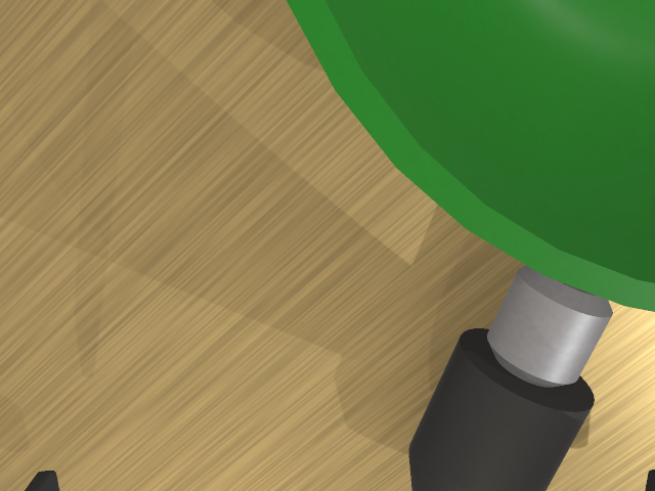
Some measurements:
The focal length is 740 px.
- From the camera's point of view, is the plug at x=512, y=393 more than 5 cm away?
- yes
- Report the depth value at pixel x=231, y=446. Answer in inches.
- Looks like 4.6 in.
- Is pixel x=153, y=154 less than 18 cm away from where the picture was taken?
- yes
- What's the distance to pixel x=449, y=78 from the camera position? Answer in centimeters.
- Looks like 7.9 cm.
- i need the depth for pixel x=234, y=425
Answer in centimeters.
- Pixel x=234, y=425 sits about 11.6 cm away.
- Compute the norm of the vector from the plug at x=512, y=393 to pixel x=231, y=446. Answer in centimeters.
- It comes to 4.8 cm.
